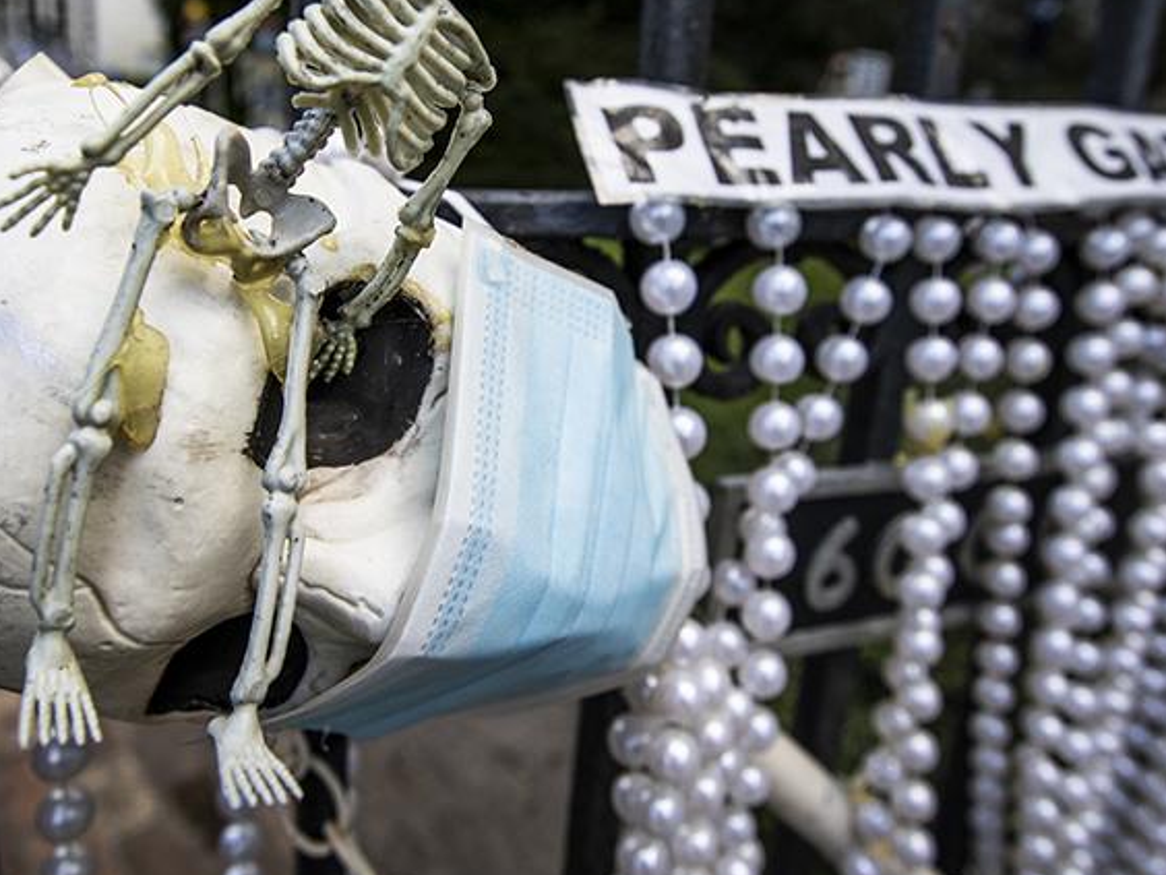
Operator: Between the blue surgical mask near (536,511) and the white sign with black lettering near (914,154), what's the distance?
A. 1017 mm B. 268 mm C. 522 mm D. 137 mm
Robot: B. 268 mm
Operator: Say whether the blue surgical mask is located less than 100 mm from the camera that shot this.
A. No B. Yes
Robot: A. No
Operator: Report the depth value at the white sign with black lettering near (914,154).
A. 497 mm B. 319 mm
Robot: A. 497 mm
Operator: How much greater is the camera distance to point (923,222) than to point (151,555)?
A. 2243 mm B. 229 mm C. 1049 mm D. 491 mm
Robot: B. 229 mm
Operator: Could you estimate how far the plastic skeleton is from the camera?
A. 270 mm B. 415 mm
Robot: A. 270 mm
